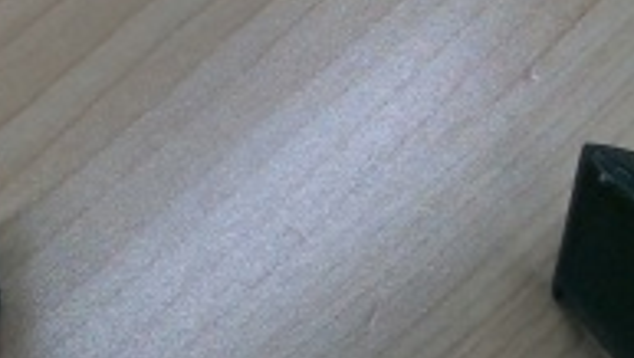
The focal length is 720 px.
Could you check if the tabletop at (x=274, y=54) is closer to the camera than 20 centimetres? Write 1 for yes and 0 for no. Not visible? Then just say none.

1.

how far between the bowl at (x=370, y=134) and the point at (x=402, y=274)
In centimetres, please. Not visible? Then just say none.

none

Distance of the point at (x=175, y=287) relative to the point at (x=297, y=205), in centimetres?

2.2 centimetres.

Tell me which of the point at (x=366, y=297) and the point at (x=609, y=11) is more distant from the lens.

The point at (x=609, y=11).

